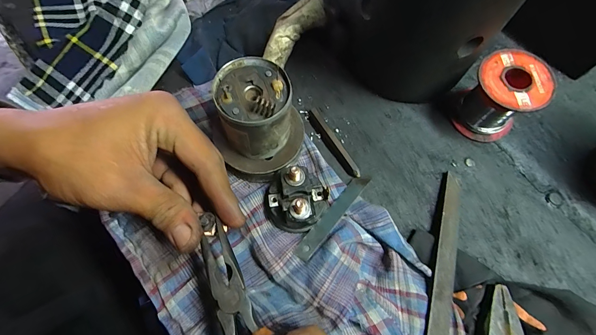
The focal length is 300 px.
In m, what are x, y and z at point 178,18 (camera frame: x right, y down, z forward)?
(-0.117, -0.146, 0.296)

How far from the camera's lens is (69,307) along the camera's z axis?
1.186 feet

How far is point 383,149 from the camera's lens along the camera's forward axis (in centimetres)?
26.1

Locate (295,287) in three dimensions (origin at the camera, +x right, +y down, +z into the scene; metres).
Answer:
(-0.002, 0.081, 0.204)

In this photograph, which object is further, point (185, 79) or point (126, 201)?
point (185, 79)

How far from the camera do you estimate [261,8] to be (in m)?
0.29

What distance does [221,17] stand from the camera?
0.30 meters

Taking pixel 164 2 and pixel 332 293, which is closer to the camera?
pixel 332 293

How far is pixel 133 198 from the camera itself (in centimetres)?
17.6

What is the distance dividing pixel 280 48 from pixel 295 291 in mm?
193

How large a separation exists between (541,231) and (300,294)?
0.19 meters

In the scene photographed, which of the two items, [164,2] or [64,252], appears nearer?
[164,2]

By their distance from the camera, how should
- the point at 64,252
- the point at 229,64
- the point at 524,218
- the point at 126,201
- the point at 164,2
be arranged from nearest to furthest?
1. the point at 126,201
2. the point at 229,64
3. the point at 524,218
4. the point at 164,2
5. the point at 64,252

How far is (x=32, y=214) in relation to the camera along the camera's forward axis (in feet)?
1.40

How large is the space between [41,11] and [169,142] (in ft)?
0.80

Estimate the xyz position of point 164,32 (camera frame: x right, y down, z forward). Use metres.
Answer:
(-0.124, -0.124, 0.279)

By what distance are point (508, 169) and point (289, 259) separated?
19.8 cm

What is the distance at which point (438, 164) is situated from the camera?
25.4 centimetres

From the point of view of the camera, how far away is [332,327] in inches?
7.47

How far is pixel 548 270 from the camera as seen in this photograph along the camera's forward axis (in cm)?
22.5

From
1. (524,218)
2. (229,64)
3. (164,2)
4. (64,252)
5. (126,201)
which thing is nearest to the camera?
(126,201)

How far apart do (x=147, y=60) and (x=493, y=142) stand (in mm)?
316

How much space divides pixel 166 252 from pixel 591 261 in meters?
0.32
